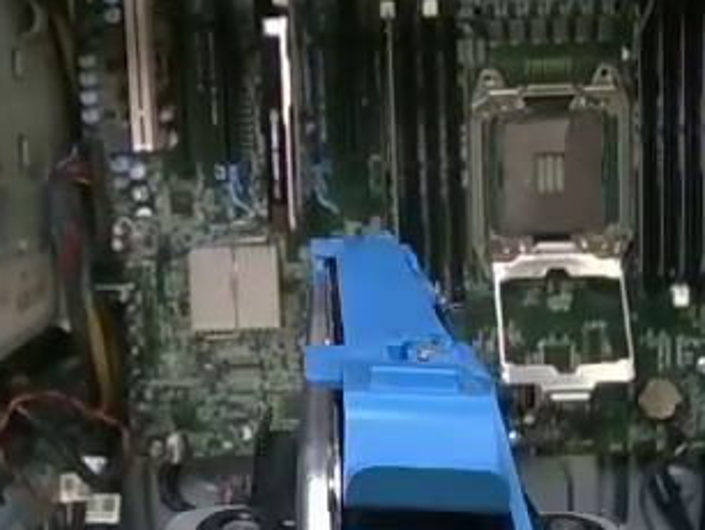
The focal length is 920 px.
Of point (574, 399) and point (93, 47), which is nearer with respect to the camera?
point (93, 47)

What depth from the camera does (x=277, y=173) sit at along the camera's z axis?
38.2 cm

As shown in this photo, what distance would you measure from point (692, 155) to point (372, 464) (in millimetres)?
388

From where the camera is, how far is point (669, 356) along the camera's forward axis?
1.545ft

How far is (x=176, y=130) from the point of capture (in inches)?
17.64

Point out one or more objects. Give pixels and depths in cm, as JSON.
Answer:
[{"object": "green motherboard", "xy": [353, 114], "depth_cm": 44.2}, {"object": "blue bracket", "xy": [408, 457], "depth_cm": 10.6}]

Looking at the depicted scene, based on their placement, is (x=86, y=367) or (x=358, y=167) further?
(x=358, y=167)

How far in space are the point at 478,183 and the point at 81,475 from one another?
9.15 inches

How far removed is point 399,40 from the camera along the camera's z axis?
436 millimetres

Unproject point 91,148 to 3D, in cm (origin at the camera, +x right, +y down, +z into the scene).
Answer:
(-13.0, -5.8, 44.4)

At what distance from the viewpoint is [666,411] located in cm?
47.3

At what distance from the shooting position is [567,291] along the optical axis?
462 mm

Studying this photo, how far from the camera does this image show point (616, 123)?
1.466 ft

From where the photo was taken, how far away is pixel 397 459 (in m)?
0.106

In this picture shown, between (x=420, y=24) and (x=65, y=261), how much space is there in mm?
199

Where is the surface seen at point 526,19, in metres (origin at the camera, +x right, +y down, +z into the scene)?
(0.083, -0.118, 0.436)

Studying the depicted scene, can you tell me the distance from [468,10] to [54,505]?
0.990ft

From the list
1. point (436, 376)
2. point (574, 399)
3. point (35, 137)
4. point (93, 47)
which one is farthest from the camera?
point (574, 399)
